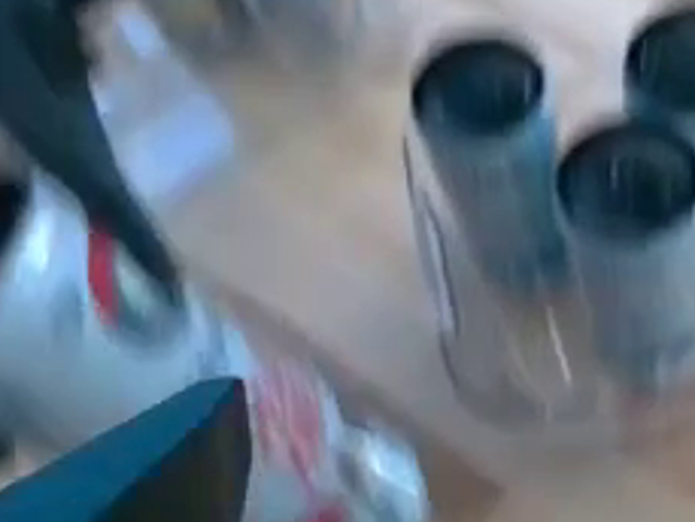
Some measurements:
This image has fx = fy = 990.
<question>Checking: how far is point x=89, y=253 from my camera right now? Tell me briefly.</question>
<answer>Point x=89, y=253 lies at roughly 23.3 centimetres from the camera.</answer>
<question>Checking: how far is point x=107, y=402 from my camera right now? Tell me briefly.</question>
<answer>Point x=107, y=402 lies at roughly 23.8 centimetres from the camera.</answer>
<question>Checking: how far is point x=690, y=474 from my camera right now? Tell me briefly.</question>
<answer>Point x=690, y=474 lies at roughly 45.1 centimetres from the camera.</answer>
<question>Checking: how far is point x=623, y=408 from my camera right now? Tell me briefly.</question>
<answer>Point x=623, y=408 lies at roughly 47.5 centimetres from the camera.</answer>
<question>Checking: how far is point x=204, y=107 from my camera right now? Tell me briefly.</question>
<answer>Point x=204, y=107 lies at roughly 63.1 centimetres from the camera.</answer>
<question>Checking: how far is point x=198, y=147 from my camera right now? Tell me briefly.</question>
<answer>Point x=198, y=147 lies at roughly 62.0 centimetres from the camera.</answer>
